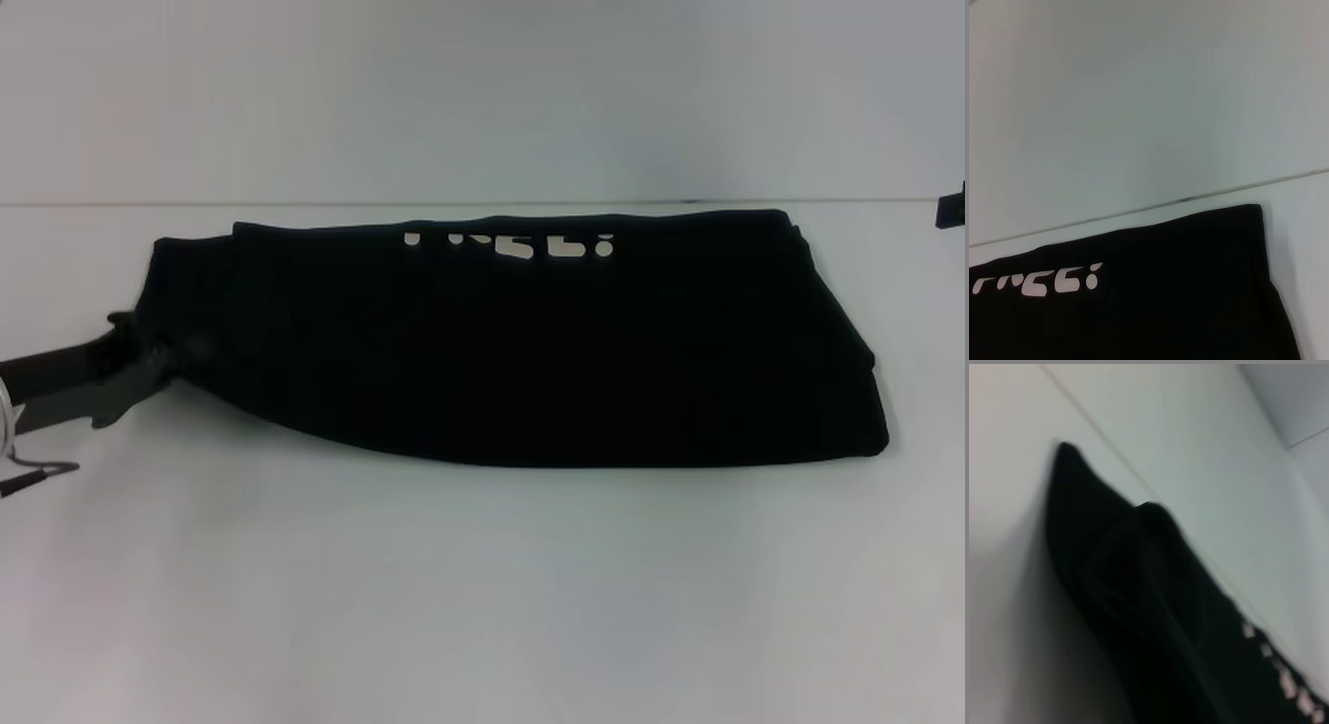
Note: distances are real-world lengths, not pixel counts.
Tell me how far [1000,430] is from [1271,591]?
391 mm

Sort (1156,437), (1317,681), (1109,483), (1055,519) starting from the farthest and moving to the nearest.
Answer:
(1317,681) → (1156,437) → (1109,483) → (1055,519)

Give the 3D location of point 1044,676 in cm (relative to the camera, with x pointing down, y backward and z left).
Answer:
(6.0, -20.7, 4.7)

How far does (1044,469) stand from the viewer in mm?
264

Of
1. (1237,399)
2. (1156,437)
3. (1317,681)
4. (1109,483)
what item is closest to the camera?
(1109,483)

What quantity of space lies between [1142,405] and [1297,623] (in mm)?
345

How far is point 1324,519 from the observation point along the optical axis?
1.078 meters

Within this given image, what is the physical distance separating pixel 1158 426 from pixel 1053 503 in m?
0.207

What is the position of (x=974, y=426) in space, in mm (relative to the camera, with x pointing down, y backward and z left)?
(-59, -229, 87)

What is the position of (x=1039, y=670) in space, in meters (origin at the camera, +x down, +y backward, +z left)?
(0.057, -0.206, 0.049)

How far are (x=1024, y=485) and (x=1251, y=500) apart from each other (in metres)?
0.422

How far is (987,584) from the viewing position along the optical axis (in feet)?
0.653

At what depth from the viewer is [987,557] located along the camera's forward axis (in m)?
0.205

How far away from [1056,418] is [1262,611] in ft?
1.012

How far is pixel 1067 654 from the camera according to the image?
224 mm

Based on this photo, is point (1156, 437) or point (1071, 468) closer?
point (1071, 468)

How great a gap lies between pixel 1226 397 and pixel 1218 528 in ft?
1.030

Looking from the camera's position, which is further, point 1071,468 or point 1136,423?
point 1136,423

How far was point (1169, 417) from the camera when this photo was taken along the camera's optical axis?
0.468 meters

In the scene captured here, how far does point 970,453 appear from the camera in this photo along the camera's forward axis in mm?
221

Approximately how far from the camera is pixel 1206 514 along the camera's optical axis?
0.455m

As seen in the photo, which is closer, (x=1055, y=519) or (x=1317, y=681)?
(x=1055, y=519)

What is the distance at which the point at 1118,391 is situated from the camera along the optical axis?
0.387 metres
